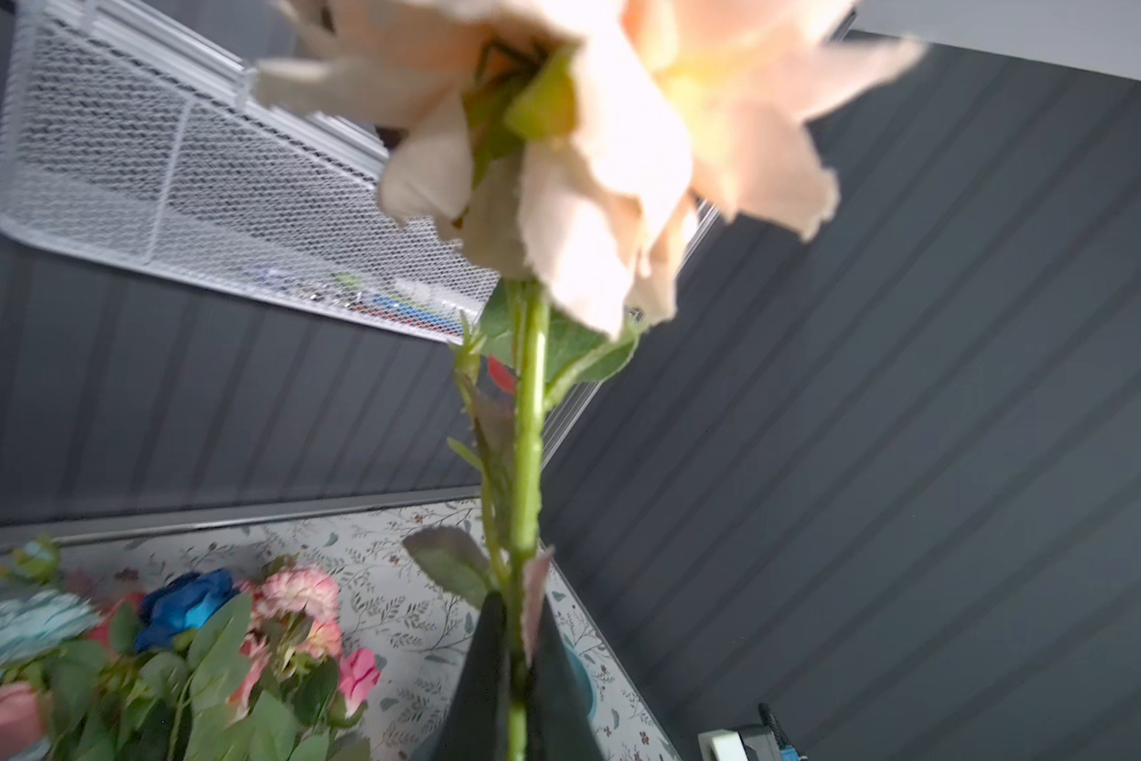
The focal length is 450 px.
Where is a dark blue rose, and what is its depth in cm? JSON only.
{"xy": [176, 609], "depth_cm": 34.0}
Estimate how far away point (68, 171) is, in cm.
29.0
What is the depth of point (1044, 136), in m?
0.52
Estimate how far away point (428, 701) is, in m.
0.52
